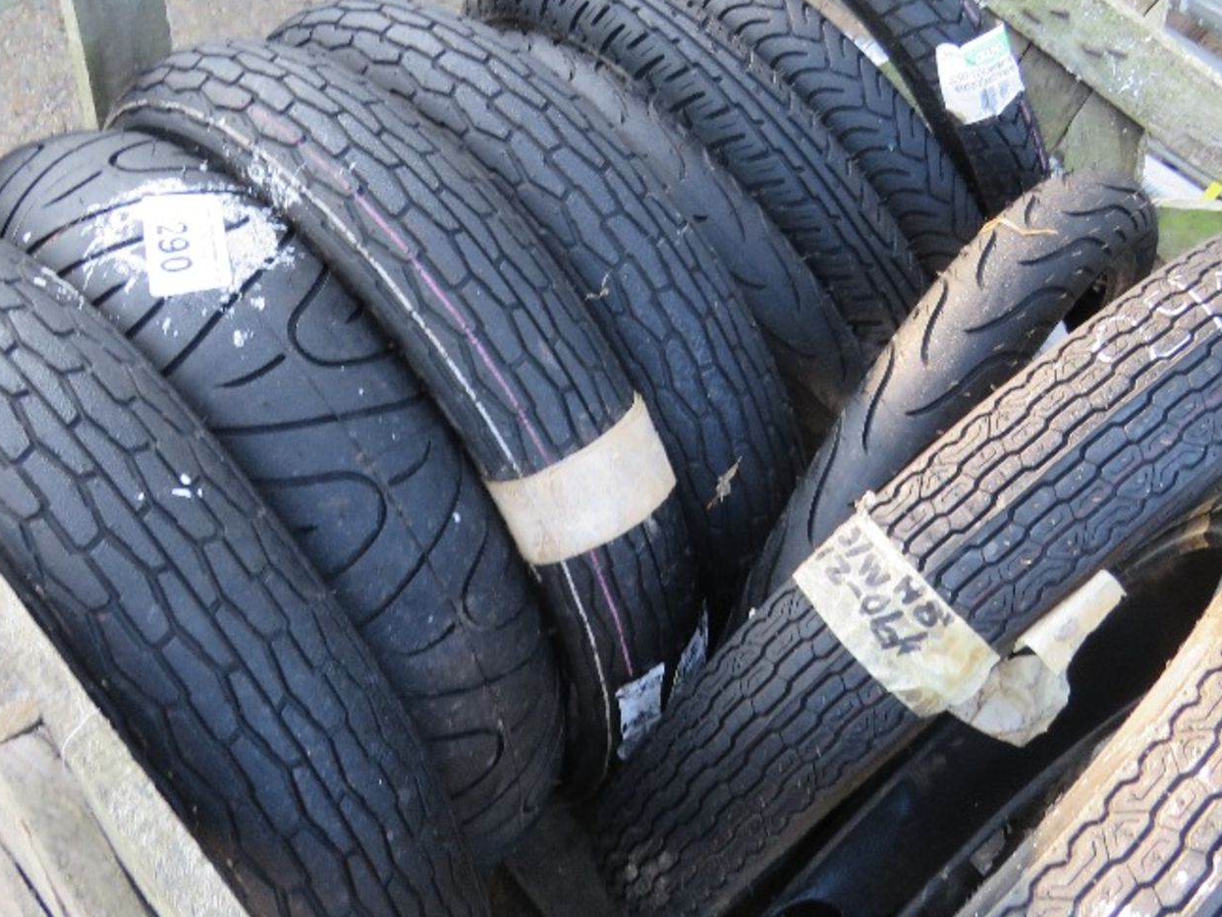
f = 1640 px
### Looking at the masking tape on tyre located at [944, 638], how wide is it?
2.1 inches or so.

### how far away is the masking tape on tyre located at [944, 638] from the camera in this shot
31.6 inches, roughly.

